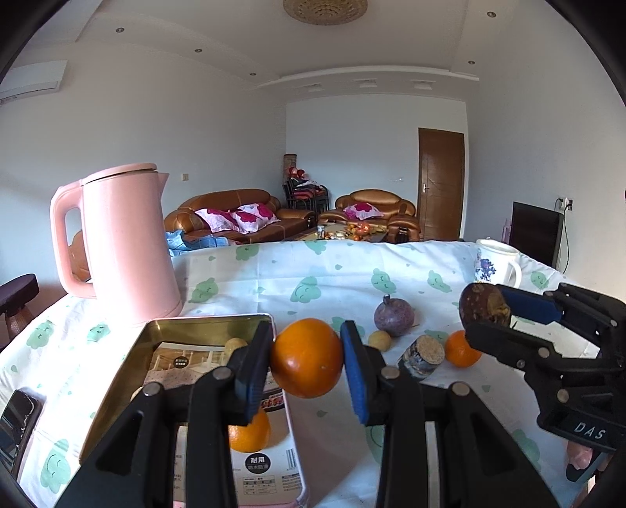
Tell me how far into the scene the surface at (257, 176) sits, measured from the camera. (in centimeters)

That's 382.8 cm.

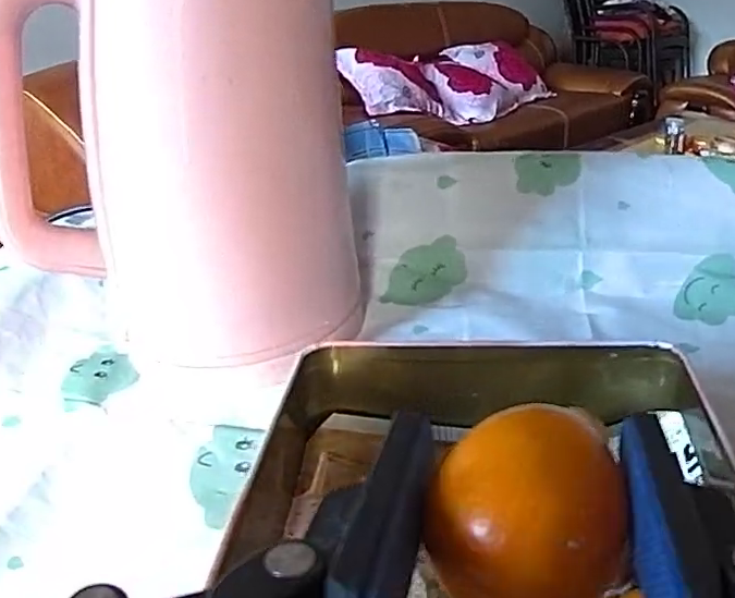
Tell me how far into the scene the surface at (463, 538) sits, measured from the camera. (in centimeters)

That's 9.6 cm.

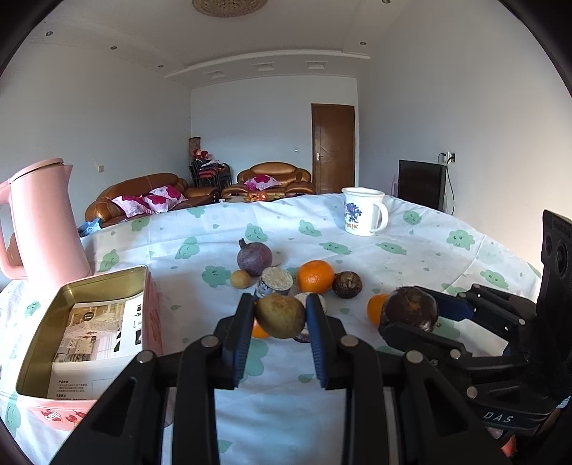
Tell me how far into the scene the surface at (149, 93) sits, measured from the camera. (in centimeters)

That's 255.1 cm.

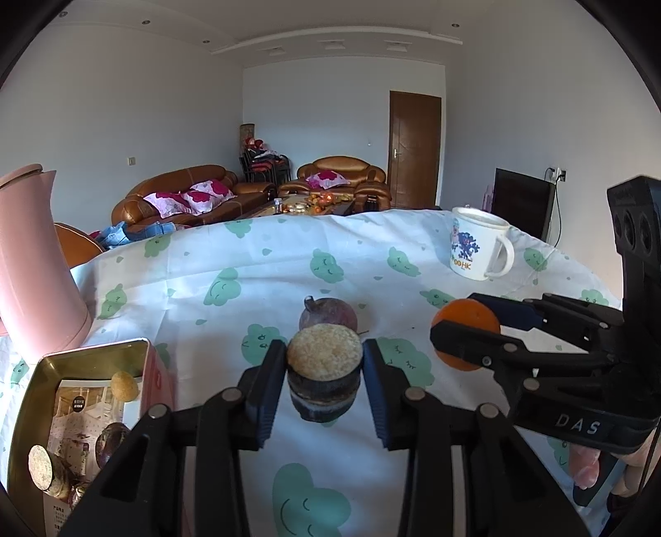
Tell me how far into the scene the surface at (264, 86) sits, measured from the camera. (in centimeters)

That's 346.4 cm.

